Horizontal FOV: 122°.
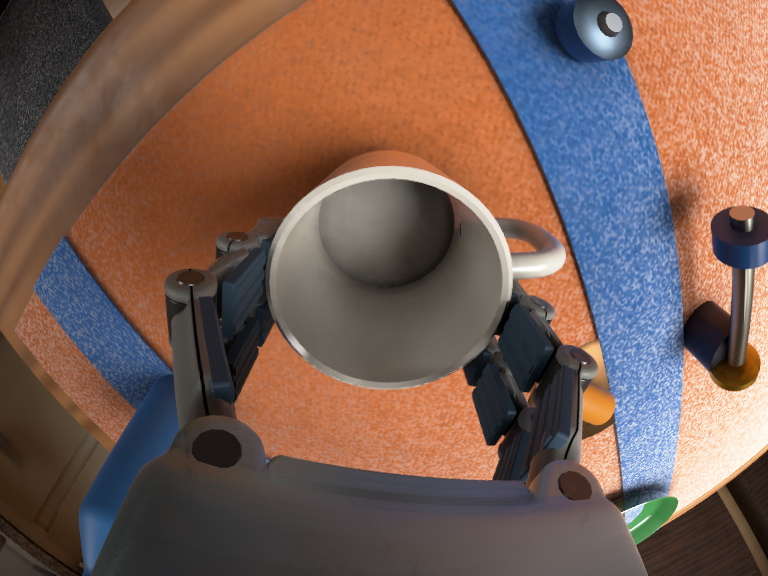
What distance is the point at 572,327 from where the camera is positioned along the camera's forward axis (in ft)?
0.91

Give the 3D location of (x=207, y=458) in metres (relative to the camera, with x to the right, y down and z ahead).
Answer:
(-0.025, 0.025, 0.044)

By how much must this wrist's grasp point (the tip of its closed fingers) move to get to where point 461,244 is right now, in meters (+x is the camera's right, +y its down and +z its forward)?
(0.042, -0.030, 0.038)

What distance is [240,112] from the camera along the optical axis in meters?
0.20

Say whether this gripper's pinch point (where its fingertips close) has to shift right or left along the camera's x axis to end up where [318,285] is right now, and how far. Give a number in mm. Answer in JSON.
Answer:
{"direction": "left", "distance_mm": 32}

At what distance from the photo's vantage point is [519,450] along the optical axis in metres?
0.10

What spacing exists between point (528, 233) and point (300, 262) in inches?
4.36

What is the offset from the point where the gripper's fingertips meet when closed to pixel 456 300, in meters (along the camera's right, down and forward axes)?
(0.036, -0.001, 0.022)

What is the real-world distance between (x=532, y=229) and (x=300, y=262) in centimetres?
11.2

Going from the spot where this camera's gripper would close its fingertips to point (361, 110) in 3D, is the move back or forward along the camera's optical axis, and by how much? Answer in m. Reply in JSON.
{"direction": "forward", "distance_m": 0.054}

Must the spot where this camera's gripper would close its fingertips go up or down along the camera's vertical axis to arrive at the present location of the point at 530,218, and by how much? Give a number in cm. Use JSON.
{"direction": "up", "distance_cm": 5.6}

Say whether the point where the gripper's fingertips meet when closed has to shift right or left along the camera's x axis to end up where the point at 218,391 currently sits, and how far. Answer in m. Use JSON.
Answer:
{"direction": "left", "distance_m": 0.029}

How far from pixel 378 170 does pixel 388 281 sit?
11.6cm

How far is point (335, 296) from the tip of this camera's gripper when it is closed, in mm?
46

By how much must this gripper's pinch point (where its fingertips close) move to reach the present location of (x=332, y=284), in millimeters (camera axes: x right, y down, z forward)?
(-27, -9, 46)

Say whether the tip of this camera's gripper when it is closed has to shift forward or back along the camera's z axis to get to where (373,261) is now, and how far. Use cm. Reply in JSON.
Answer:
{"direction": "forward", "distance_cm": 6.3}

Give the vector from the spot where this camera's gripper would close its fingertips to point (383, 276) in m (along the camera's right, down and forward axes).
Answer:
(0.001, -0.014, 0.068)

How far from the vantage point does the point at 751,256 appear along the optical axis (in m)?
0.15

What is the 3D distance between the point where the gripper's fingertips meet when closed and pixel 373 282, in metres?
0.07

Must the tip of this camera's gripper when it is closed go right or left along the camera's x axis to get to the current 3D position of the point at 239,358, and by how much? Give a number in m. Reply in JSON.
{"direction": "left", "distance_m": 0.045}
